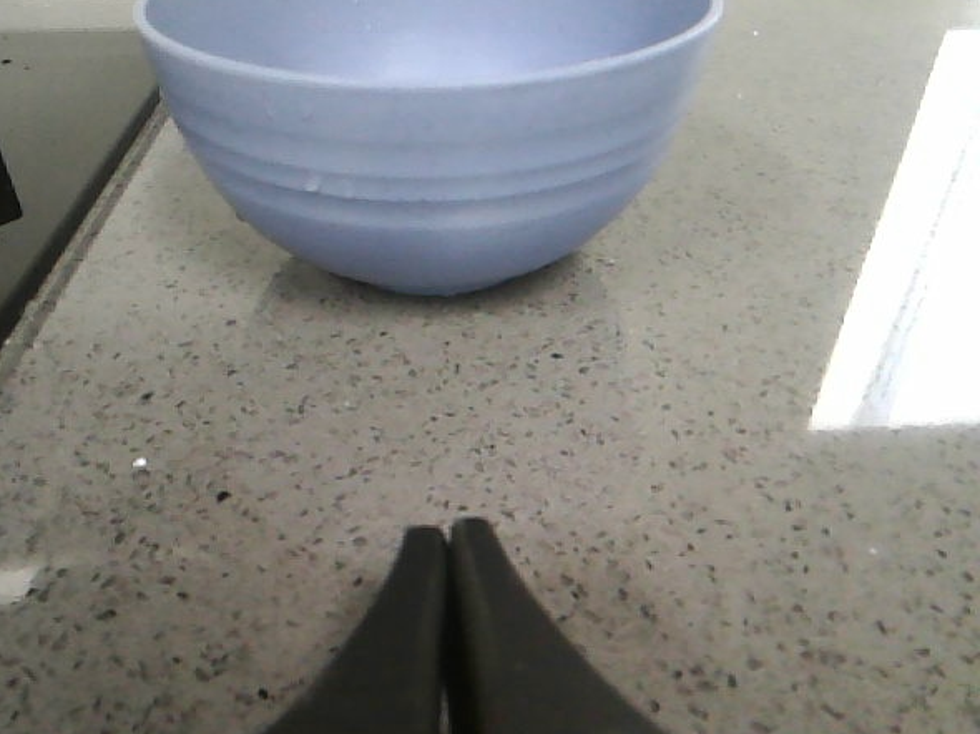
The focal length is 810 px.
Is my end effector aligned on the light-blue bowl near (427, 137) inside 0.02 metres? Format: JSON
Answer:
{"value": false}
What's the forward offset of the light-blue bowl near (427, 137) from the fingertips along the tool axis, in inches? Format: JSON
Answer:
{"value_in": 3.0}
